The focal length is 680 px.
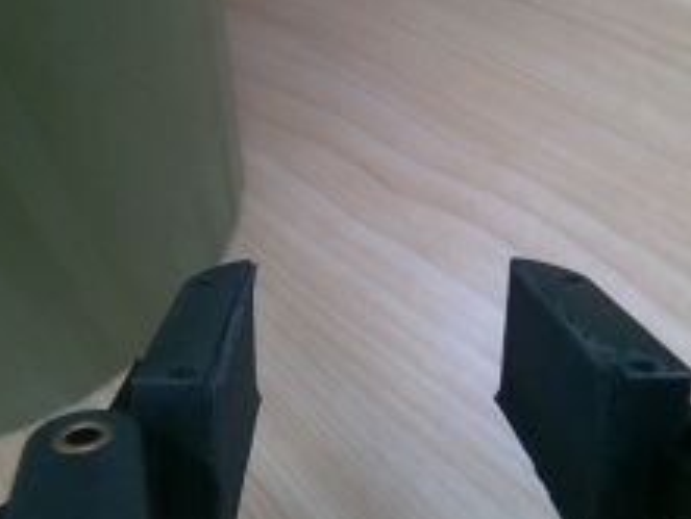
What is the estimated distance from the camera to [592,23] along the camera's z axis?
0.829 ft

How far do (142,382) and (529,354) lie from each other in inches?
2.08

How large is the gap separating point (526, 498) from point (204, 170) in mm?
110

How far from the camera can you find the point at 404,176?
21.4 cm

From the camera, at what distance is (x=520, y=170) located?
0.21 metres

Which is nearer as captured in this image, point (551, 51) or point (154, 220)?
point (154, 220)

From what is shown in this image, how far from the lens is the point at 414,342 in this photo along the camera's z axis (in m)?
0.18

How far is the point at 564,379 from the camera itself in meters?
0.08

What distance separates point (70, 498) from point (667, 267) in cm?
17.5

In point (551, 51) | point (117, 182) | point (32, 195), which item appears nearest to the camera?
point (32, 195)

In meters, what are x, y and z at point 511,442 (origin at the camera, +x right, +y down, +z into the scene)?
(0.040, 0.044, 0.163)

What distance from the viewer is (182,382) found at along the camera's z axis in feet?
0.23

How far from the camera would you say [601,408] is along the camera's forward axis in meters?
0.07

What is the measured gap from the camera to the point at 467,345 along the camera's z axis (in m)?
0.18

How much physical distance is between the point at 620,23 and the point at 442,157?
0.10 meters

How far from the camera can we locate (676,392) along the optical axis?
7.1 cm

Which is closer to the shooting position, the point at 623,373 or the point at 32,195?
the point at 623,373

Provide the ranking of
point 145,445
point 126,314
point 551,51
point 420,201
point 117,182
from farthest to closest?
point 551,51, point 420,201, point 126,314, point 117,182, point 145,445

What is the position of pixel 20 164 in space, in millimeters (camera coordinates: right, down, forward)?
(-56, -16, 115)

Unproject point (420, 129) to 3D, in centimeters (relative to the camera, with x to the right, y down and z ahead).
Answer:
(2.5, -4.3, 22.5)

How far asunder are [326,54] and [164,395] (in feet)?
0.66

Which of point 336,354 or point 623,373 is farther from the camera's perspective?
point 336,354

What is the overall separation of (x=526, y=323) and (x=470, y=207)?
11.4 centimetres
